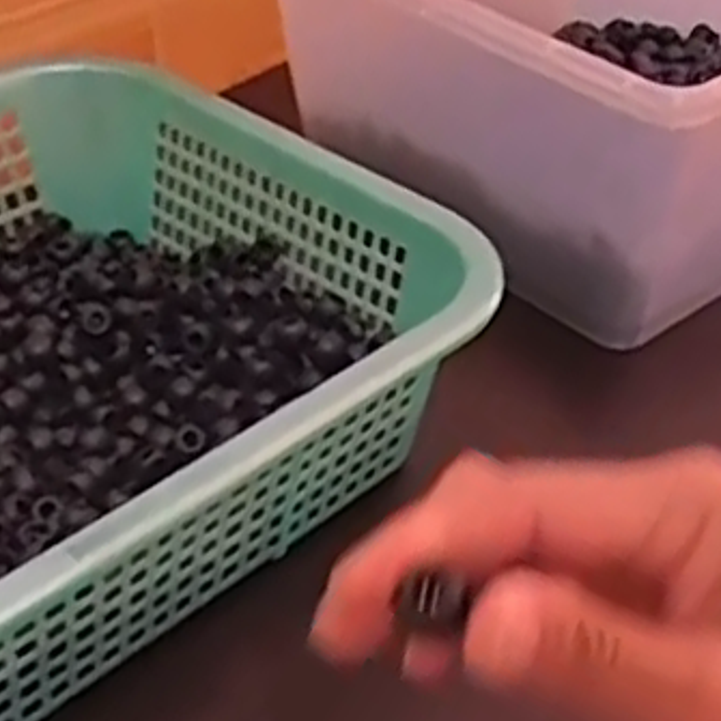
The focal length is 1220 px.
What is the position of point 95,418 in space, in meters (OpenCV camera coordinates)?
(-0.112, 0.025, 0.529)

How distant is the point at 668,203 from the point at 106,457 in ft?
0.888

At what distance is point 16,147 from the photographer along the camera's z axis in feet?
2.011

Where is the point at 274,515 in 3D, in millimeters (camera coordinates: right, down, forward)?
(-32, 59, 461)

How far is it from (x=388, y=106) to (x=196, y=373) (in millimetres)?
193

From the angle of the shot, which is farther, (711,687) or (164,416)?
(164,416)

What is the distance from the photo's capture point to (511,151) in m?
0.581

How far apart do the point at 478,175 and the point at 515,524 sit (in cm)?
38.9

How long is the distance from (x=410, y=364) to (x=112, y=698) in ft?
0.534

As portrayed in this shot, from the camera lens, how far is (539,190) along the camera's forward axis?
0.582 metres

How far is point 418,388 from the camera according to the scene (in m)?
0.484

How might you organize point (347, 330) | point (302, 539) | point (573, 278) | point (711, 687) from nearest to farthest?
point (711, 687)
point (302, 539)
point (347, 330)
point (573, 278)

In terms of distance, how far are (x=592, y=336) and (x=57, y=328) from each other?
0.257 meters

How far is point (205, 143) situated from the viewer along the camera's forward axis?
0.587 metres

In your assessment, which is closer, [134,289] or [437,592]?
[437,592]

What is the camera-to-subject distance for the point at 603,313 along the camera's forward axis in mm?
605

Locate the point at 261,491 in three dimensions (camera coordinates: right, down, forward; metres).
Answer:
(-0.035, 0.047, 0.441)

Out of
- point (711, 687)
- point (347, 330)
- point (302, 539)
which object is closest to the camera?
point (711, 687)

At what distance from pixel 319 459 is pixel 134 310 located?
14.2cm

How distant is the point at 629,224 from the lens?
55.4 centimetres

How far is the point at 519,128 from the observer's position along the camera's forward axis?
1.847 ft

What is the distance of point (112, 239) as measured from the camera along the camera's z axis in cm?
63.6

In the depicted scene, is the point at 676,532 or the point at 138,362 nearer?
the point at 676,532
